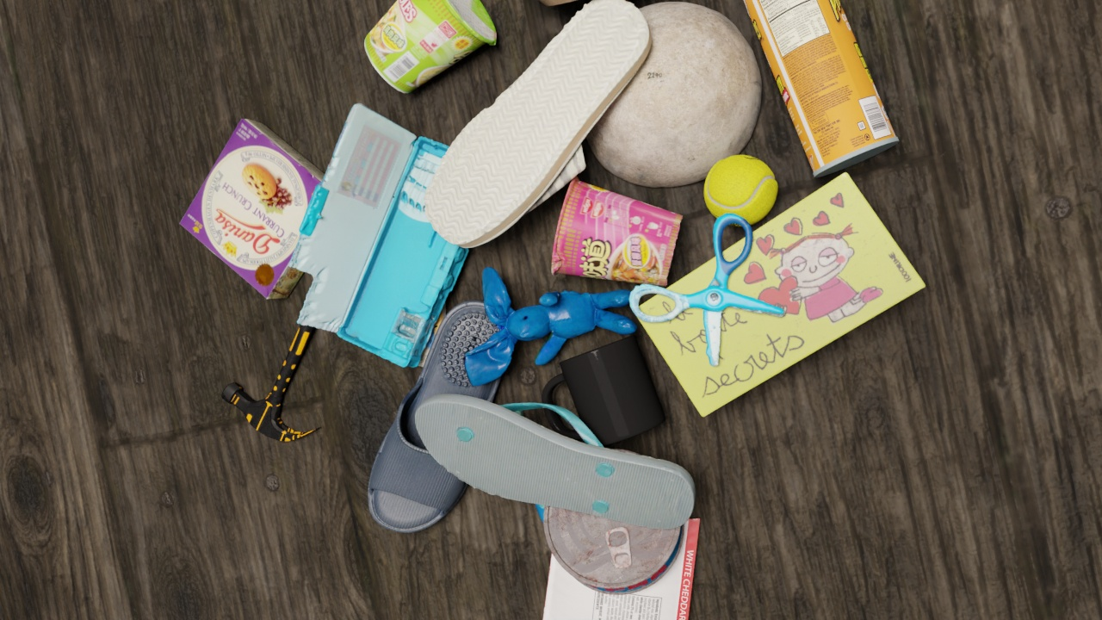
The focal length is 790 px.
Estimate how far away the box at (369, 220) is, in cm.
81.0
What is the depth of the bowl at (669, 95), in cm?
73.7
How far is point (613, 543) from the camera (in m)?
0.74
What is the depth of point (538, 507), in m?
0.82
